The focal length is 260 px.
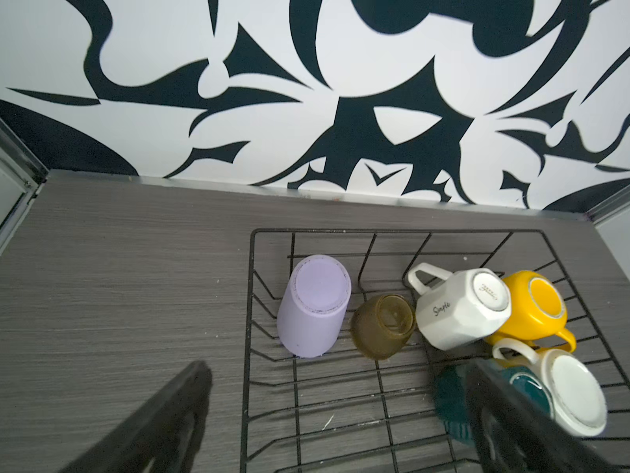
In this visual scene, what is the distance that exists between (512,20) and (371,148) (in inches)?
9.43

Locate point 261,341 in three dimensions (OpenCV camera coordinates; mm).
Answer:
(-72, 134, 376)

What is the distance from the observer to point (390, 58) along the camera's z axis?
1.117 feet

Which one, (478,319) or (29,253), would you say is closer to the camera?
(478,319)

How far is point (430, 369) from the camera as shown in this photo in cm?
38.2

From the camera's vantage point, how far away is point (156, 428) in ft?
0.232

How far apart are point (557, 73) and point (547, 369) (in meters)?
0.387

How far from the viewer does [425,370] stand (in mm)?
381

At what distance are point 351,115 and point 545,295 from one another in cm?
35.9

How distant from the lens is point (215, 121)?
0.415m

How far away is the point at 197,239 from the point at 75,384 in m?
0.206

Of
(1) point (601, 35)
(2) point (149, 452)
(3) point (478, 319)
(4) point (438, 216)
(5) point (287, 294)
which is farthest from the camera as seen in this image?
(4) point (438, 216)

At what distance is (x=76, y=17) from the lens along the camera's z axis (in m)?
0.308

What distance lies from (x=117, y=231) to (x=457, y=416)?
1.692 feet

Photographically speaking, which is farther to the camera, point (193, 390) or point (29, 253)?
point (29, 253)

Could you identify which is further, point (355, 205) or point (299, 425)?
point (355, 205)

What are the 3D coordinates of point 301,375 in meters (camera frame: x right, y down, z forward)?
(-0.015, 0.172, 0.361)

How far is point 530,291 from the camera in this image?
31.9 cm

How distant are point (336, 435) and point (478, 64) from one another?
0.499 metres

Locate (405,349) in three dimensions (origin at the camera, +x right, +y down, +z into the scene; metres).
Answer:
(0.138, 0.158, 0.393)

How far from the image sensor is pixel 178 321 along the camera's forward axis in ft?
1.232

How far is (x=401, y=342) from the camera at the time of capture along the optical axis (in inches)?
12.06

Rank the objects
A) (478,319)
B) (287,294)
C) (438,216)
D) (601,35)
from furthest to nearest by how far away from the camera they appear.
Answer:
(438,216)
(601,35)
(478,319)
(287,294)
